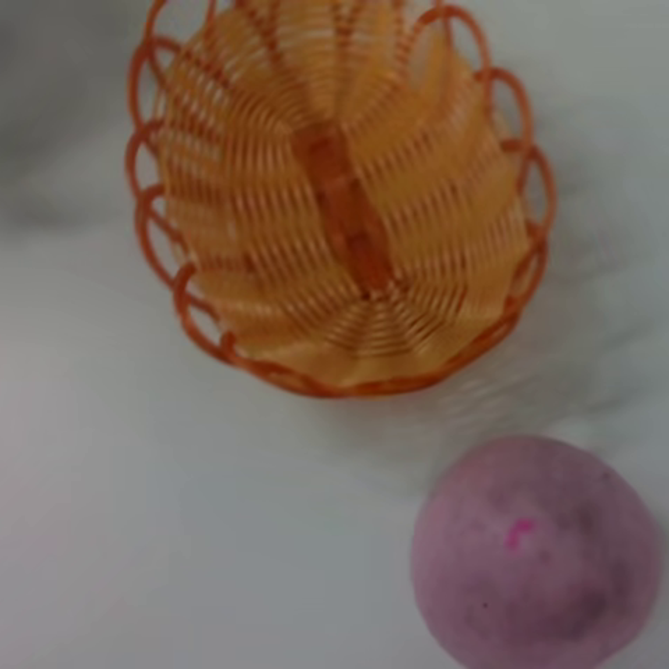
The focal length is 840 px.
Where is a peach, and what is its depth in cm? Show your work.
Position in the image: (537, 555)
Opposite edges: (411, 552), (661, 552)
Apparent size = 661 − 411 = 250 px
Physical size ≈ 6.5 cm
Distance from the camera = focal length × physical size ÷ apparent size = 840 × 6.5 ÷ 250 = 21.8 cm
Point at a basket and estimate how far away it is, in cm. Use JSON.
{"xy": [340, 198], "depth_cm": 29.6}
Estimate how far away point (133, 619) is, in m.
0.250
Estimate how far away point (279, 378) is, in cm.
23.5
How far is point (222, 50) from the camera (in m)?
0.306
